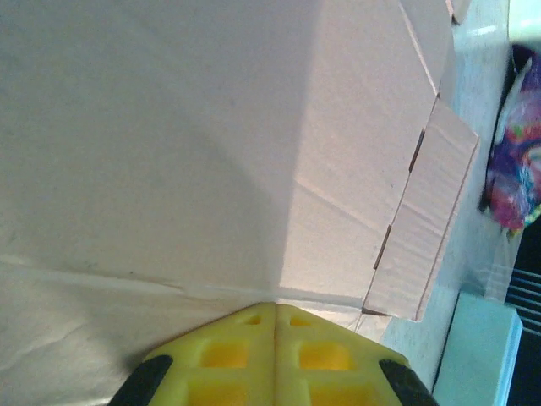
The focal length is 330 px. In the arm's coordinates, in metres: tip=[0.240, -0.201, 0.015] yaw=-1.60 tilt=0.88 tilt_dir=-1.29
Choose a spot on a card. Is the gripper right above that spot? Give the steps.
Card: at (210, 143)
Going straight down, the gripper lands at: (260, 316)
Error right in the image ≈ -0.014 m
Error up in the image ≈ 0.051 m
Image right, in the arm's axes = (cos(yaw), sin(yaw)) = (cos(-1.60), sin(-1.60)) = (-0.029, -1.000)
Image up, in the arm's axes = (-sin(yaw), cos(yaw)) = (1.000, -0.029)
Move = error right × image right + error up × image up = -0.014 × (-0.029, -1.000) + 0.051 × (1.000, -0.029) = (0.051, 0.013) m
Goal = tip + move = (0.240, -0.201) + (0.051, 0.013) = (0.291, -0.188) m
Length of the move = √(0.051² + 0.013²) = 0.053 m
Lined up (within 0.02 m)? 0.053 ≥ 0.02, so no
